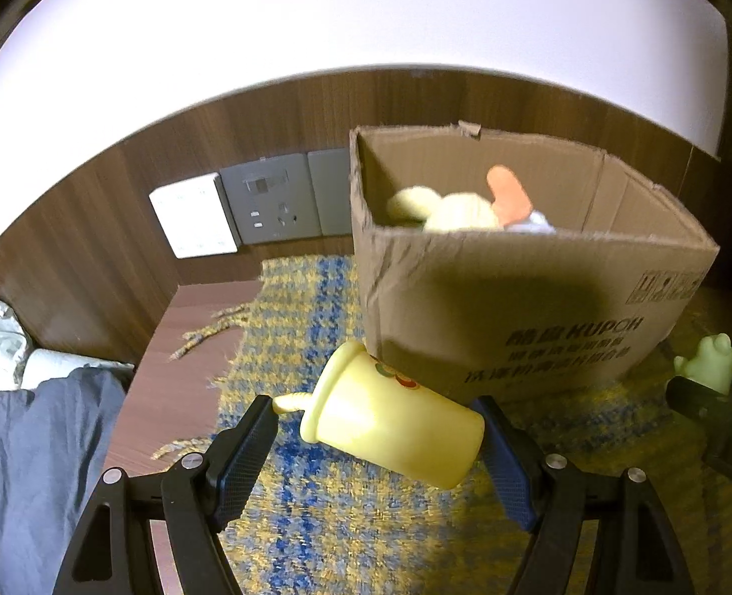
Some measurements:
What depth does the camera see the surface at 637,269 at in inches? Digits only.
3.9

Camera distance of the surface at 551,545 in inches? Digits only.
1.5

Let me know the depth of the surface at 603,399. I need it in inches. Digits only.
6.8

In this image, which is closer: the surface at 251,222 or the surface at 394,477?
surface at 394,477

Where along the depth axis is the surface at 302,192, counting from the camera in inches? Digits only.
9.7

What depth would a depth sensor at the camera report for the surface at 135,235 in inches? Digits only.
11.0

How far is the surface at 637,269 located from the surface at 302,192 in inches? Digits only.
9.5

